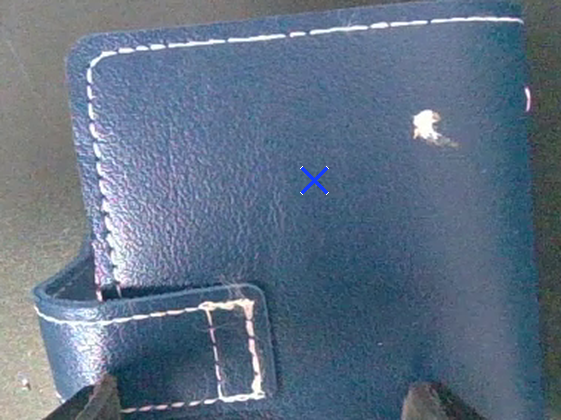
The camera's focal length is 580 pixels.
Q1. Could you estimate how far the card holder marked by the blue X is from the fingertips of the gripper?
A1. about 0.039 m

